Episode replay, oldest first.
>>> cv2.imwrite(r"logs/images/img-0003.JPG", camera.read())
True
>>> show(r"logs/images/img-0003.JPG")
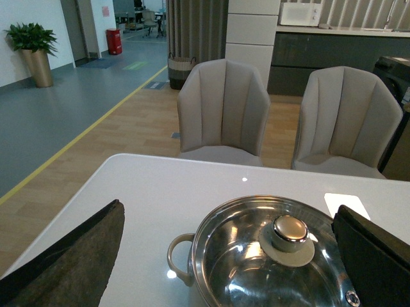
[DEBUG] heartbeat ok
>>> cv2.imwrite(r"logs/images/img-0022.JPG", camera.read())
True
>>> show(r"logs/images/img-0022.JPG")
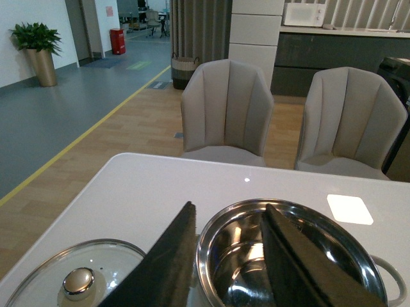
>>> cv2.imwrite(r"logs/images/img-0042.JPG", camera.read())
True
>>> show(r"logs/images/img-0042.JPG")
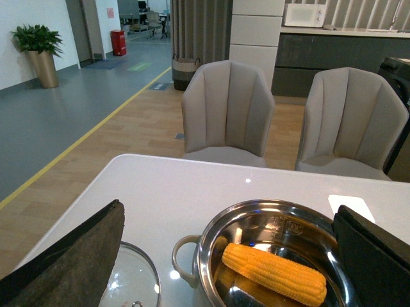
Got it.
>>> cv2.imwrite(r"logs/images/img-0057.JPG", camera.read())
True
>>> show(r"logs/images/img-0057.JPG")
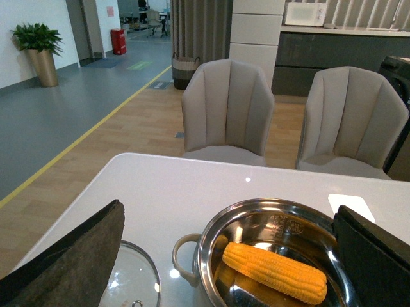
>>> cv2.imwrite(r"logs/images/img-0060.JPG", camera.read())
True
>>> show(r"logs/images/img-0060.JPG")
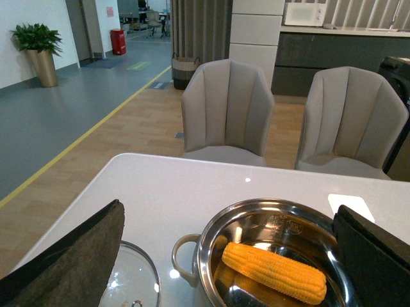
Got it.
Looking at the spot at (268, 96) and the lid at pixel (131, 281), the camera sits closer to the lid at pixel (131, 281).
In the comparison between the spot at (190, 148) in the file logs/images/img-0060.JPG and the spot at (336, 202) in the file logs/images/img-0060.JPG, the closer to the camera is the spot at (336, 202) in the file logs/images/img-0060.JPG.
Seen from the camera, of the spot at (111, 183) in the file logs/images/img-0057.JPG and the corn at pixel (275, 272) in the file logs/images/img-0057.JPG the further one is the spot at (111, 183) in the file logs/images/img-0057.JPG.
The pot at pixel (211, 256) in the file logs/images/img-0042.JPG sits 36.4 cm from the camera.
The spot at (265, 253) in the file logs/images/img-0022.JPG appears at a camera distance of 9.3 cm.
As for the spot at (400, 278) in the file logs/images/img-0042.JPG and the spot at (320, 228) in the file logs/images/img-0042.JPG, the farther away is the spot at (320, 228) in the file logs/images/img-0042.JPG.
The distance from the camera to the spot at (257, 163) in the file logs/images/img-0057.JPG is 134.1 cm.
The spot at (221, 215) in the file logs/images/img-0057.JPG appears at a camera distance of 40.8 cm.
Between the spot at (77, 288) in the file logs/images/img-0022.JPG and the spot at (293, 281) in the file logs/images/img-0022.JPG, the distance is 38.6 cm.
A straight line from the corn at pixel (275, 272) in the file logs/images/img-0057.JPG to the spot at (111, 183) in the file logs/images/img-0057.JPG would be 50.3 cm long.
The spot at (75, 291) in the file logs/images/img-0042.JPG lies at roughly 7.0 cm from the camera.
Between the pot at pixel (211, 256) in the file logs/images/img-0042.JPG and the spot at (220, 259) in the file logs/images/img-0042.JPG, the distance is 5.7 cm.
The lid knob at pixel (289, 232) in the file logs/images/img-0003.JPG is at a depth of 31.5 cm.
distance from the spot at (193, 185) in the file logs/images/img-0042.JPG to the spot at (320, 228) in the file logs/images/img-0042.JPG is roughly 38.0 cm
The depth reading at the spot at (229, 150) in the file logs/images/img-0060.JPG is 146.6 cm.
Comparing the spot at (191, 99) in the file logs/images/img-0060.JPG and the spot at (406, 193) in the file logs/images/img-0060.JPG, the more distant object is the spot at (191, 99) in the file logs/images/img-0060.JPG.
